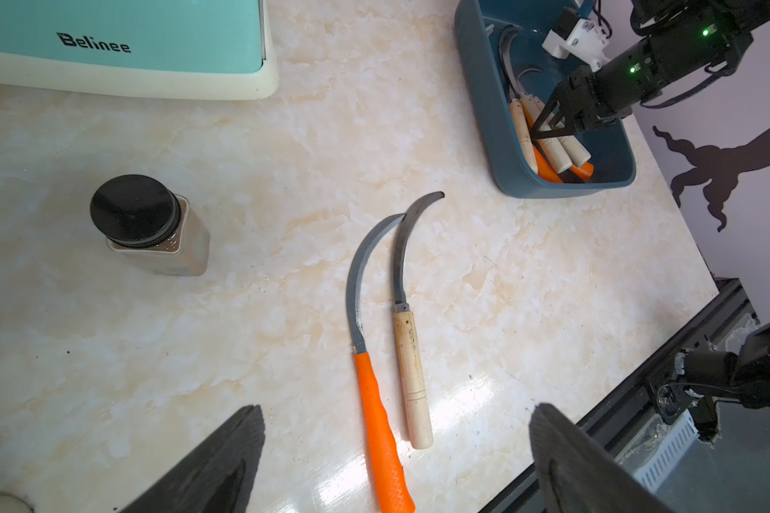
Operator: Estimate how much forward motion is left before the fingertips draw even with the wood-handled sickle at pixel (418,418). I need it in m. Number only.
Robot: 0.132
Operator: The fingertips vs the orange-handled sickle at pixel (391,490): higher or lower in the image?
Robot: higher
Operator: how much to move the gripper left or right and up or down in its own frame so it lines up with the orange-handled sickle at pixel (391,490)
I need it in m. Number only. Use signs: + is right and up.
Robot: (-0.002, -0.215)
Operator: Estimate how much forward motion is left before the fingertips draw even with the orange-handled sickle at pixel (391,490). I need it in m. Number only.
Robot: 0.089
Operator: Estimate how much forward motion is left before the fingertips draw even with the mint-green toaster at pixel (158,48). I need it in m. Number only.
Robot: 0.239
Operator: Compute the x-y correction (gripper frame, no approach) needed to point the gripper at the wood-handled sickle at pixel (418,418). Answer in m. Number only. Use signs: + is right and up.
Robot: (0.025, -0.181)
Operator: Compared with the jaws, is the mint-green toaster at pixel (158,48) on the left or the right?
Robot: left
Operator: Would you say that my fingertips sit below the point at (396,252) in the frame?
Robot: yes
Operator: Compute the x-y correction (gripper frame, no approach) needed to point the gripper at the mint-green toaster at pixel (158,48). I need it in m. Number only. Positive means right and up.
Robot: (-0.201, 0.120)
